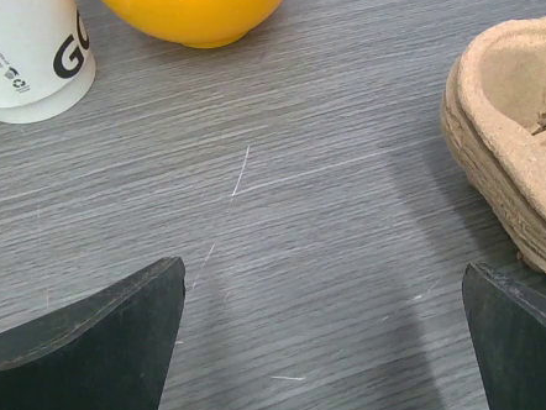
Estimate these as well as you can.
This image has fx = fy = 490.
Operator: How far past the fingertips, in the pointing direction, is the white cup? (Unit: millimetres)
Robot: 94 millimetres
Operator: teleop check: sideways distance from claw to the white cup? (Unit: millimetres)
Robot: left: 125 millimetres
